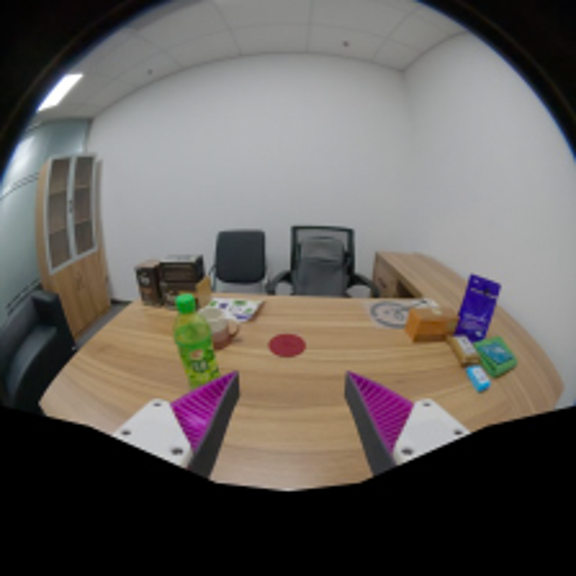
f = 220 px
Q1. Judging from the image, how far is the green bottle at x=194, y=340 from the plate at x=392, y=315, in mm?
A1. 599 mm.

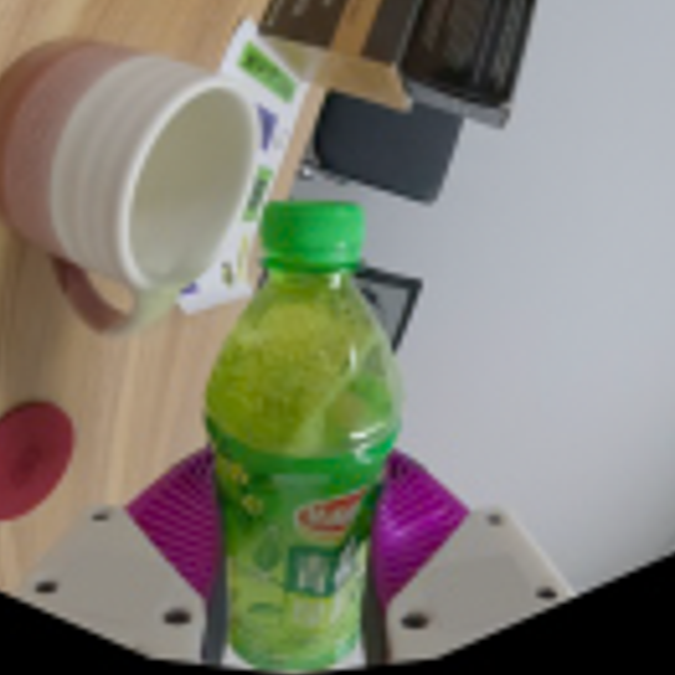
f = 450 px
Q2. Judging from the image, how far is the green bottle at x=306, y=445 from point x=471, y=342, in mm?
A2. 1527 mm.

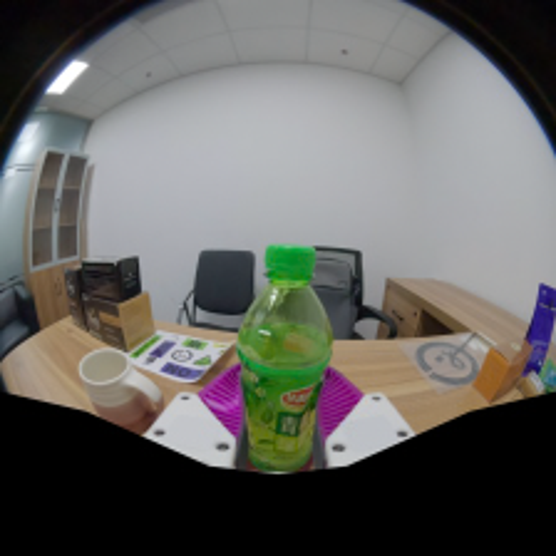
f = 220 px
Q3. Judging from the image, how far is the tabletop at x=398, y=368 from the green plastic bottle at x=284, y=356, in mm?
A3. 332 mm.

